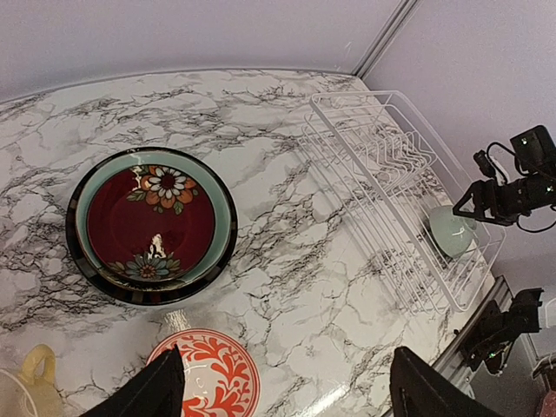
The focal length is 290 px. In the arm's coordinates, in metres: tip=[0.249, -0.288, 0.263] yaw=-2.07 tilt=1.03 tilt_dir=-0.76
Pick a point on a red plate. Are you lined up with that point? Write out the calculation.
Red plate: pixel (149, 216)
Where the gripper would land if lowered vertically: (200, 369)
Offset right in the image ≈ -0.083 m
Offset up in the image ≈ 0.170 m
Image right, in the arm's axes = (cos(yaw), sin(yaw)) = (cos(-2.07), sin(-2.07)) = (-0.479, -0.878)
Image up, in the arm's axes = (-sin(yaw), cos(yaw)) = (0.878, -0.479)
Move = offset right × image right + offset up × image up = -0.083 × (-0.479, -0.878) + 0.170 × (0.878, -0.479) = (0.189, -0.009) m
Target = tip + move = (0.249, -0.288) + (0.189, -0.009) = (0.438, -0.297) m
Distance to move = √(0.189² + (-0.009)²) = 0.189 m
Lined up (within 0.02 m)? 0.189 ≥ 0.02, so no
